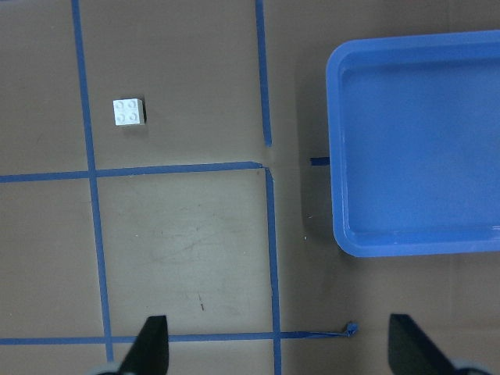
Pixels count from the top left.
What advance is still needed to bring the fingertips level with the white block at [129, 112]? 31.9 cm.
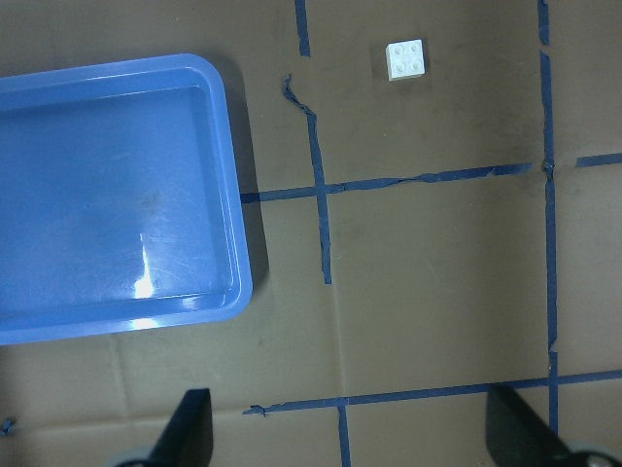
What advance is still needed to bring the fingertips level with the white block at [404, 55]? 29.7 cm.
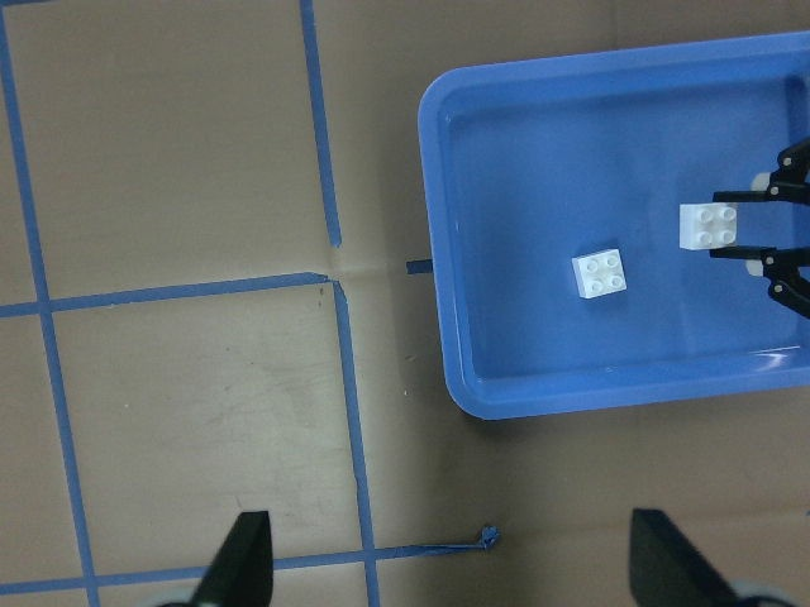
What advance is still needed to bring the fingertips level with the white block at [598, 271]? 30.5 cm.
